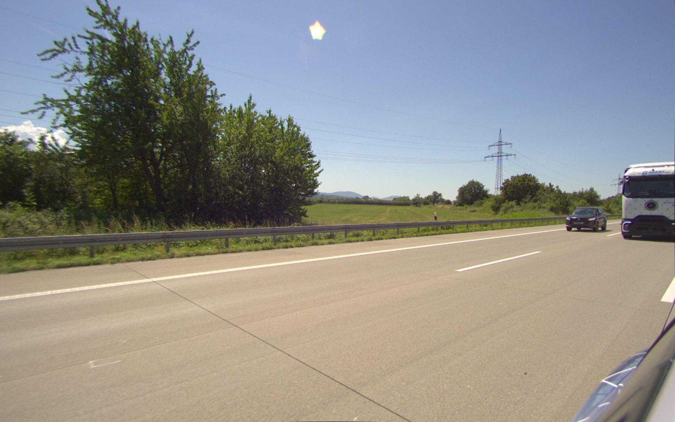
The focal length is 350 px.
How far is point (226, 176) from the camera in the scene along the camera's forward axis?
22.0 m

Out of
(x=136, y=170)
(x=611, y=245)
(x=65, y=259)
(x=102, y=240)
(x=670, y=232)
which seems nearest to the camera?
(x=65, y=259)

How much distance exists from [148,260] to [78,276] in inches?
92.4

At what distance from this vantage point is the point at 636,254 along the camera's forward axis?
11.2 m

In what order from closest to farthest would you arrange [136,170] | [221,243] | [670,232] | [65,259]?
1. [65,259]
2. [221,243]
3. [670,232]
4. [136,170]

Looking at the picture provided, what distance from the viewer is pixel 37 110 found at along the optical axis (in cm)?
1818

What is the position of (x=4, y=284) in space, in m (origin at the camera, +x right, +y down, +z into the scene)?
(-6.37, 1.45, 6.76)

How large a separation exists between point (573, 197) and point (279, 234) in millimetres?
69507

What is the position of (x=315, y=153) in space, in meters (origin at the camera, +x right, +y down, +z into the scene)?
(-1.35, -4.02, 27.08)

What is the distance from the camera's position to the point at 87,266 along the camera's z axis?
8.87 metres

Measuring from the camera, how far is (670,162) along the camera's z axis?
57.7ft

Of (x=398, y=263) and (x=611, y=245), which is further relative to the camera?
(x=611, y=245)

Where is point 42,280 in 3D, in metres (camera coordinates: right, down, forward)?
(-5.90, 1.44, 7.09)

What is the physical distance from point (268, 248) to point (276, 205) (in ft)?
35.8

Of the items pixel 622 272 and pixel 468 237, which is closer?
pixel 622 272

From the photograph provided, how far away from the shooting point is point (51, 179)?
19569mm

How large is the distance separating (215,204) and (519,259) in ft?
56.6

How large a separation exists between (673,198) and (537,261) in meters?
13.1

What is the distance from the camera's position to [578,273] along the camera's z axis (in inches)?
311

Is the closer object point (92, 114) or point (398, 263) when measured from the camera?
point (398, 263)

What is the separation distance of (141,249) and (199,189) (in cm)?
815

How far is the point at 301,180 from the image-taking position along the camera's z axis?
75.5 ft

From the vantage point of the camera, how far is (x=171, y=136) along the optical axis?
60.6 ft
